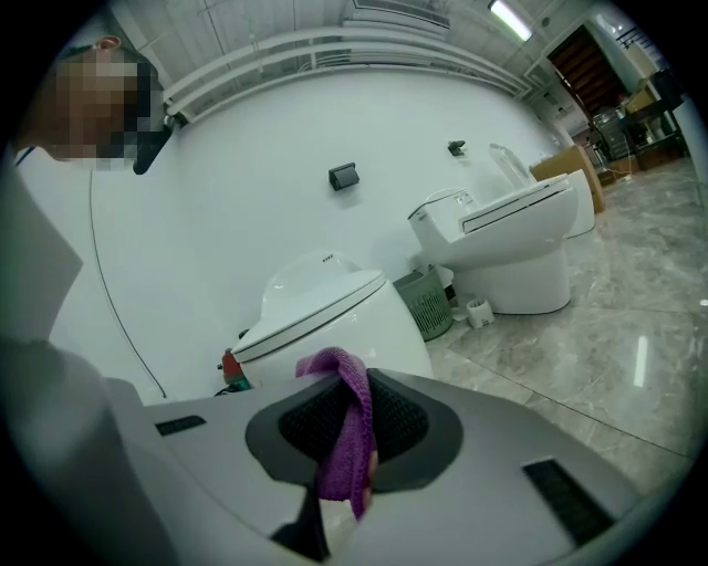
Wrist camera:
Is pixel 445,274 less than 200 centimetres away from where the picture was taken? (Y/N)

Y

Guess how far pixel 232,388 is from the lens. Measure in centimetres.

52.0 centimetres

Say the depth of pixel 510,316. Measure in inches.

22.3 inches

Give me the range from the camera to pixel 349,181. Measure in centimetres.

95.0 centimetres

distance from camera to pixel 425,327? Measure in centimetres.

76.1 centimetres

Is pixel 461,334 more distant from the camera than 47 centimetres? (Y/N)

Y

